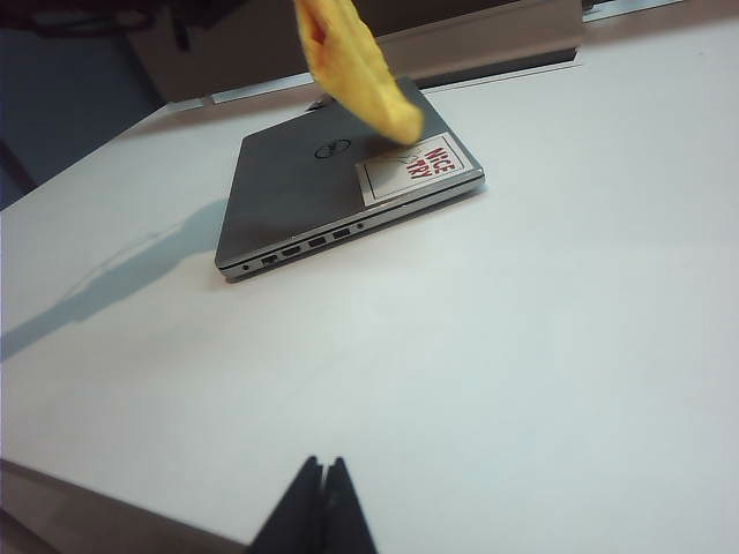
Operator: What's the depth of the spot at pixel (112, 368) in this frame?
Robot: 38.7 centimetres
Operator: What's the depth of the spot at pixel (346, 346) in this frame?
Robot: 32.3 centimetres
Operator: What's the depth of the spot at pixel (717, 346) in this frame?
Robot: 24.1 centimetres
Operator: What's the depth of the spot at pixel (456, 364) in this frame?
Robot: 28.3 centimetres
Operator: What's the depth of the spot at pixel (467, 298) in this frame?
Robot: 32.3 centimetres
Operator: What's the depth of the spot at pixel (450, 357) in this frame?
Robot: 28.8 centimetres
